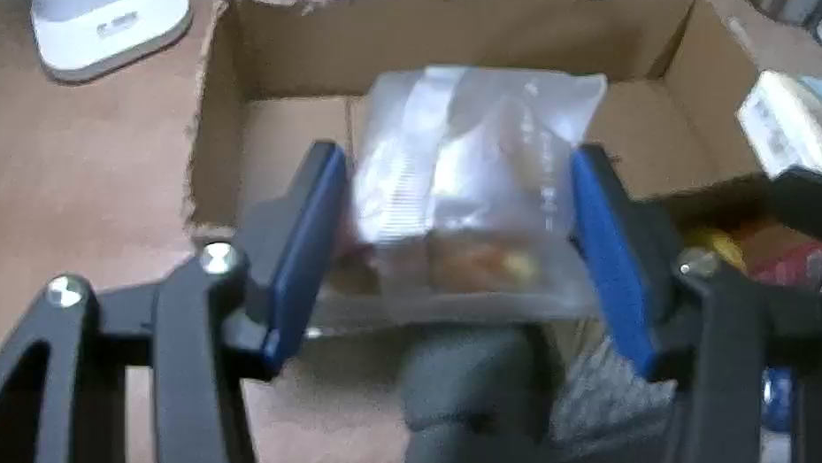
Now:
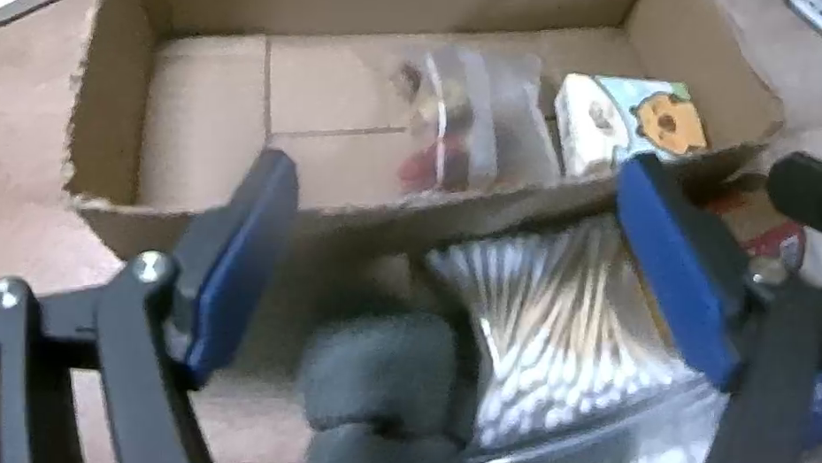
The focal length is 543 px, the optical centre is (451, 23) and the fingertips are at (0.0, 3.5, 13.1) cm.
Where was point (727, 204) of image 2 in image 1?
[758, 228]
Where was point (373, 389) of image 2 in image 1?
[462, 391]
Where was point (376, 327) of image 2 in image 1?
[463, 338]
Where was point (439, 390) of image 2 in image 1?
[518, 390]
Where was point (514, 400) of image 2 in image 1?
[581, 400]
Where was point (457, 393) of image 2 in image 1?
[533, 393]
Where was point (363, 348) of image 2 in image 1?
[452, 356]
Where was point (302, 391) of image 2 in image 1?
[400, 400]
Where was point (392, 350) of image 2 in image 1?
[479, 358]
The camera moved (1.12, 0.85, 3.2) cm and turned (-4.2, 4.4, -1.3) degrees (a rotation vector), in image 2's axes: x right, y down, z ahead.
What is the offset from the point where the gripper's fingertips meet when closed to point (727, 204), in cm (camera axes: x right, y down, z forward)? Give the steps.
Same point in image 1: (758, 228)
Lens distortion: too large to triangulate
Depth by eye ≈ 17.2 cm
Right of the camera ≈ 10.1 cm
Down from the camera ≈ 6.6 cm
Offset = (right, down, depth) - fingertips = (10.1, 6.6, 17.2) - (0.0, 3.5, 13.1) = (10.1, 3.1, 4.1) cm
Between the fingers? no
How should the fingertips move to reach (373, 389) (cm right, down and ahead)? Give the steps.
Same point in image 1: (462, 391)
Lens distortion: too large to triangulate
Depth by eye ≈ 12.5 cm
Right of the camera ≈ -2.2 cm
Down from the camera ≈ 10.2 cm
Offset = (right, down, depth) - fingertips = (-2.2, 10.2, 12.5) - (0.0, 3.5, 13.1) = (-2.2, 6.7, -0.6) cm
Between the fingers? no
